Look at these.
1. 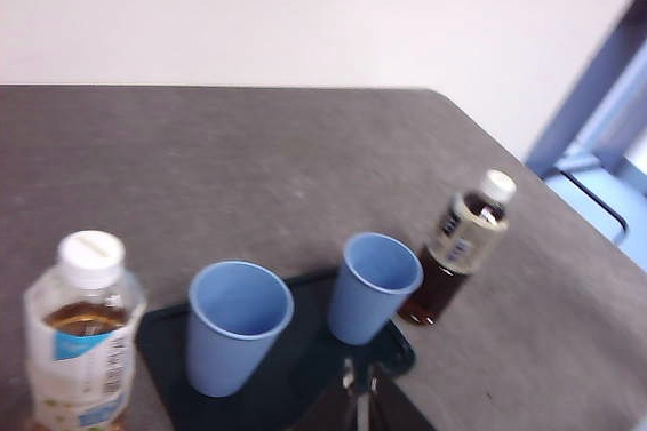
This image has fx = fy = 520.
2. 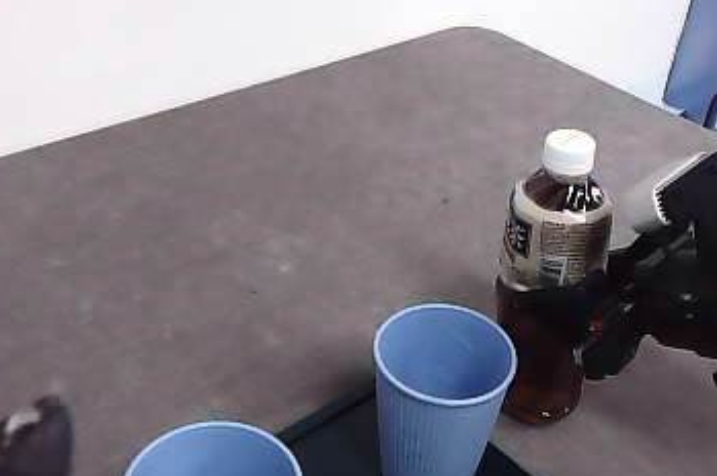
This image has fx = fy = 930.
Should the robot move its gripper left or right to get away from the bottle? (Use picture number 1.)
right
